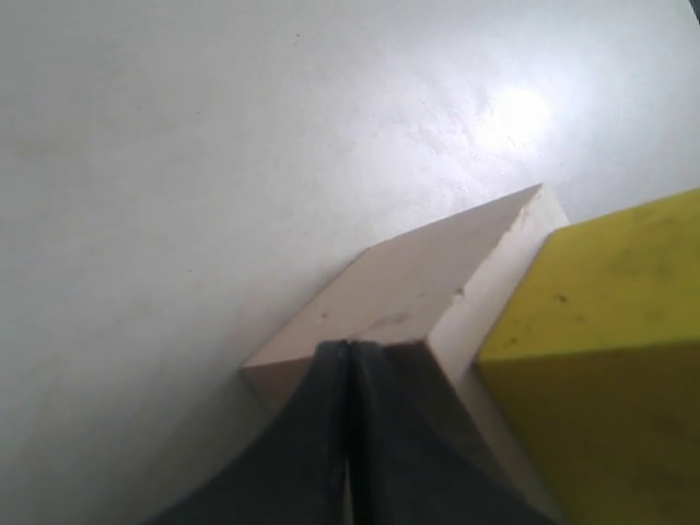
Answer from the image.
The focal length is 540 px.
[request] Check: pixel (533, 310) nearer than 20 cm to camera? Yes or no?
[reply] Yes
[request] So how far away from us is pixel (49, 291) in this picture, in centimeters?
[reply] 14.4 cm
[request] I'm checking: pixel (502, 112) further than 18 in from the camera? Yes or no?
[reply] No
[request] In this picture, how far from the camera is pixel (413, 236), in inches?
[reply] 7.8 in
